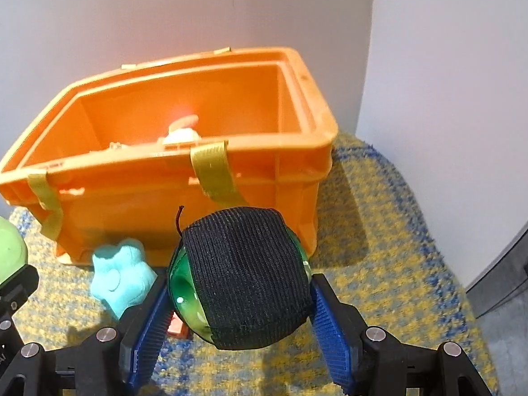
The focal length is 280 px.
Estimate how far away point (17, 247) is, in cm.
13.8
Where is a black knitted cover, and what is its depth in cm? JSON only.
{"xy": [244, 260], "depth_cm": 9.7}
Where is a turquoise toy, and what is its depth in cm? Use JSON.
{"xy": [119, 276], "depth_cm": 20.6}
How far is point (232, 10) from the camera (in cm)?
31.4
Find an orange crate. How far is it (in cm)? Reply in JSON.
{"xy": [259, 102], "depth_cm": 31.8}
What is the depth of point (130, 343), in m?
0.07
